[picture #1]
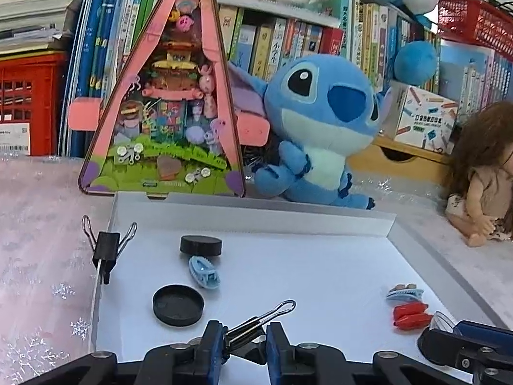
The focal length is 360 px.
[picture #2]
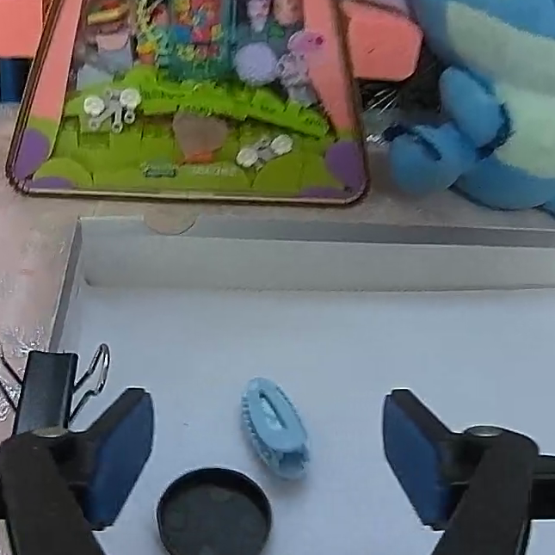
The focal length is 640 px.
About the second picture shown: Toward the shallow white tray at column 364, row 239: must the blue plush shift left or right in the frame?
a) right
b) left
b)
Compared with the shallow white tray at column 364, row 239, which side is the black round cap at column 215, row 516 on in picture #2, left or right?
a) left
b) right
a)
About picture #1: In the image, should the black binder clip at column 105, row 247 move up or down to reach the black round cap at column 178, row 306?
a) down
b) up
a)
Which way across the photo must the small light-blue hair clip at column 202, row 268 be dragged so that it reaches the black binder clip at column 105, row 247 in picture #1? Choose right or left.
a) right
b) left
b)
